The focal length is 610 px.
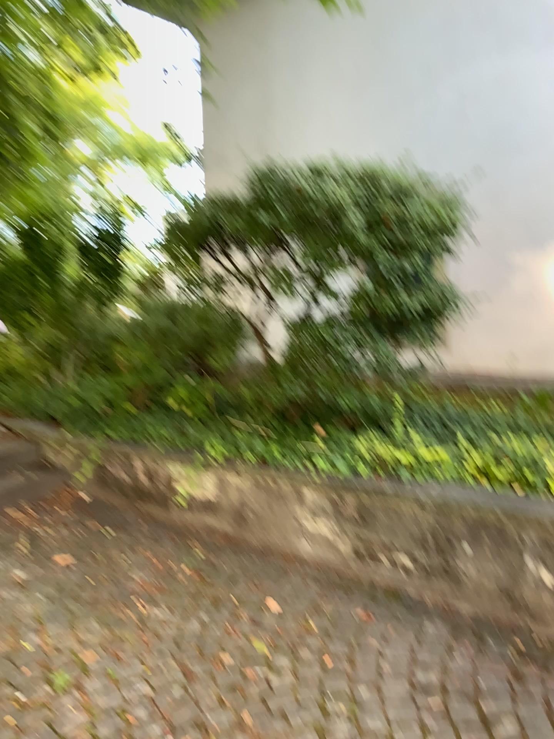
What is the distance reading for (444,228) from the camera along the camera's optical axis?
289cm

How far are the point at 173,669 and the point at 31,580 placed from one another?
1.06 metres

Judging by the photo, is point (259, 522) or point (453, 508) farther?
point (259, 522)

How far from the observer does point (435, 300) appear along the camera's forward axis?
286 cm

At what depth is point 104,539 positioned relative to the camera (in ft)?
11.0

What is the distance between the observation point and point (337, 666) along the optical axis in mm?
2148

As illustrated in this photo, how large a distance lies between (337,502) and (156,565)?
0.96 m

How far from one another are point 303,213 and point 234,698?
6.87 feet

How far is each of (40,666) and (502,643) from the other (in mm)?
1665

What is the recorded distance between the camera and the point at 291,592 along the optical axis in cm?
271

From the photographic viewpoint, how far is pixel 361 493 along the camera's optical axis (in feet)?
9.07

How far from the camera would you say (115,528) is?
11.5ft

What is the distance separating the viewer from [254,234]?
3277mm

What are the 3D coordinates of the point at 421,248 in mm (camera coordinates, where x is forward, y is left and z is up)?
(2818, -670, 520)

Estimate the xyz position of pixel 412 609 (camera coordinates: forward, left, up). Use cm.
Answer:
(250, -56, -101)

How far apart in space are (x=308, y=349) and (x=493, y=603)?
1.46 meters

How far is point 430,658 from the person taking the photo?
218 cm

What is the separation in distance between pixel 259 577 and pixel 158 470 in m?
1.19

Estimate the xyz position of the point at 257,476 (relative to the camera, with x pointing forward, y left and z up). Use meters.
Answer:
(3.24, 0.10, -0.61)
